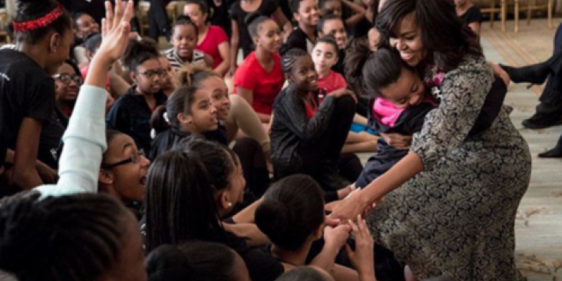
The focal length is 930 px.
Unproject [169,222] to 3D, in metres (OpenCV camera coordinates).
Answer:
(-0.26, 0.19, 2.13)

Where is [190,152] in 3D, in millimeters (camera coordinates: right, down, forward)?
(-227, 30, 2315)

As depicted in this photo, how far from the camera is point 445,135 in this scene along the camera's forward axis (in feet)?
8.58

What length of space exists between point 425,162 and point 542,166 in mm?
2589

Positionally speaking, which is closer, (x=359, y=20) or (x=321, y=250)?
(x=321, y=250)

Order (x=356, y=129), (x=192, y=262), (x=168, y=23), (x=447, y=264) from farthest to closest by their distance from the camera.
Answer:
1. (x=168, y=23)
2. (x=356, y=129)
3. (x=447, y=264)
4. (x=192, y=262)

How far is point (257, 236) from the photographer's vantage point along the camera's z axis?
2820mm

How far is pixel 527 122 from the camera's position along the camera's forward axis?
5.82m

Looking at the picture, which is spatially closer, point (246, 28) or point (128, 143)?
point (128, 143)

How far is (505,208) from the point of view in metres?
2.93

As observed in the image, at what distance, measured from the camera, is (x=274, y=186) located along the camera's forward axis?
8.63 feet

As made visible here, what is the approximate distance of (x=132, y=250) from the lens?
1403 mm

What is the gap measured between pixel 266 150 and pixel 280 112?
32cm

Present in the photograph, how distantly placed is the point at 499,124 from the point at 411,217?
1.30 feet

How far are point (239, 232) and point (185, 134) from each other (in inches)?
36.6

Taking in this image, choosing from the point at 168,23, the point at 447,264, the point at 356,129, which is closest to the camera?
the point at 447,264

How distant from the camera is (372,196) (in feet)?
8.57

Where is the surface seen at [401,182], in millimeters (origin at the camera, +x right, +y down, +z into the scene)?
(342, 119, 2636)

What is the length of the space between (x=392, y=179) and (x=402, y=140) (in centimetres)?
46

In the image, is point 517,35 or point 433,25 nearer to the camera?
point 433,25

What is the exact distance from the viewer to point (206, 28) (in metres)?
6.61

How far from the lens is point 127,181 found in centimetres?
263

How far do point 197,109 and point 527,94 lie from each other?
3706mm
